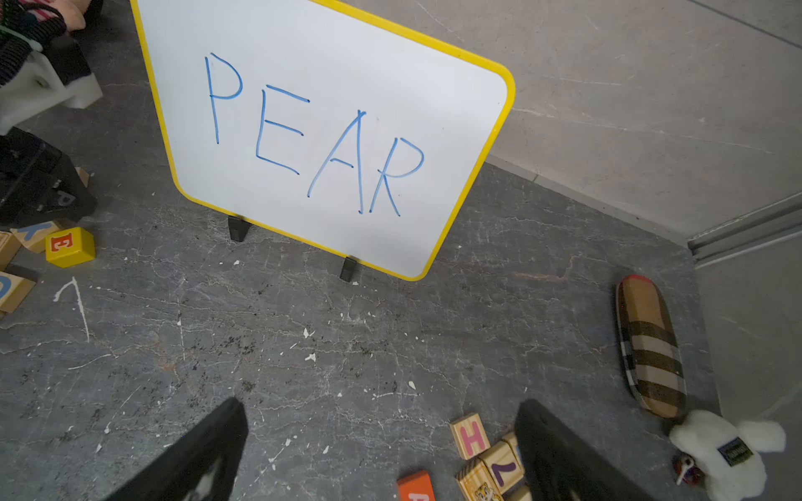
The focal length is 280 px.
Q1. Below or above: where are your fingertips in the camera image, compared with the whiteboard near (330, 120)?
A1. Below.

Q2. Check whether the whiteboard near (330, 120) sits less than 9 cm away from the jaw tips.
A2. nope

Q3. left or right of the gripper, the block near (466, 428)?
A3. Right.

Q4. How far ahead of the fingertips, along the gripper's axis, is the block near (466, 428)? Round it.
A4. 5 in forward.

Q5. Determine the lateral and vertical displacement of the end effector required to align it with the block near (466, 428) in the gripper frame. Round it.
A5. 3 in right / 7 in down.

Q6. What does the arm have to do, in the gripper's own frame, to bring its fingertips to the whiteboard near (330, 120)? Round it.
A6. 2 in left / 3 in up / 8 in forward.

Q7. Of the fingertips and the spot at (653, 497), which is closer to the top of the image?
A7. The fingertips.

